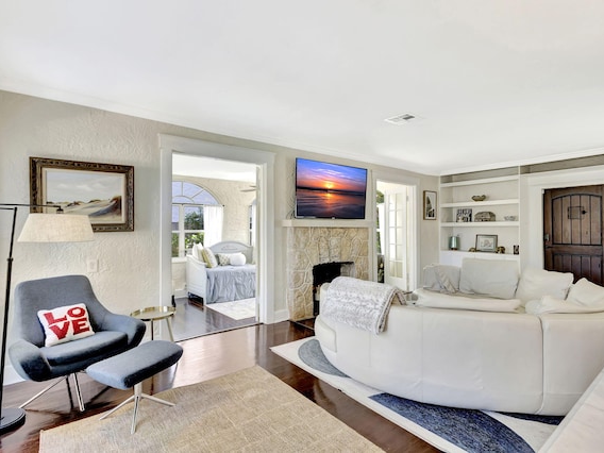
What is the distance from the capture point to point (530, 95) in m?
3.08

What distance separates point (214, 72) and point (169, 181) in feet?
4.71

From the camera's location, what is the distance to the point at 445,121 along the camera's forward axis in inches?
151

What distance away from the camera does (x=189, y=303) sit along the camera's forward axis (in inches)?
225

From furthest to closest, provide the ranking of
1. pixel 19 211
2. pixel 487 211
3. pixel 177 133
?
pixel 487 211 → pixel 177 133 → pixel 19 211

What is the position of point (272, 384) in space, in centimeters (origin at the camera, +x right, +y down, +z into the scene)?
(-24, 129, 278)

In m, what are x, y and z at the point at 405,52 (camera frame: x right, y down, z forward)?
(0.69, -1.16, 2.31)

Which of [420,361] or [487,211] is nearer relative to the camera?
[420,361]

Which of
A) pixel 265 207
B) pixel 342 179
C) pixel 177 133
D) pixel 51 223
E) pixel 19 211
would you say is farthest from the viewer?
pixel 342 179

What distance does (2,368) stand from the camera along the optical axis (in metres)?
2.14

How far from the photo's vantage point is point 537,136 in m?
4.50

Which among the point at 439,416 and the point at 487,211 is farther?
the point at 487,211

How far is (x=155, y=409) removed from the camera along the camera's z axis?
2365mm

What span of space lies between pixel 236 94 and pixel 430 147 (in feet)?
10.4

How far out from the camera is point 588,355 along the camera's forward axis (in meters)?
2.21

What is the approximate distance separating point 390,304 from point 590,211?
484 cm

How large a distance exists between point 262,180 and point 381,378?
2.81 metres

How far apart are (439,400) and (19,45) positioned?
370 centimetres

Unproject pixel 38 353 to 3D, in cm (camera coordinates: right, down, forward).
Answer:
(-171, 83, 214)

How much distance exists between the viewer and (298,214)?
4.72 m

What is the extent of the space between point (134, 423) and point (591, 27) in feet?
12.0

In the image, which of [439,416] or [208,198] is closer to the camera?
[439,416]

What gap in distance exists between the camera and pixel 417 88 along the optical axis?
9.62 feet
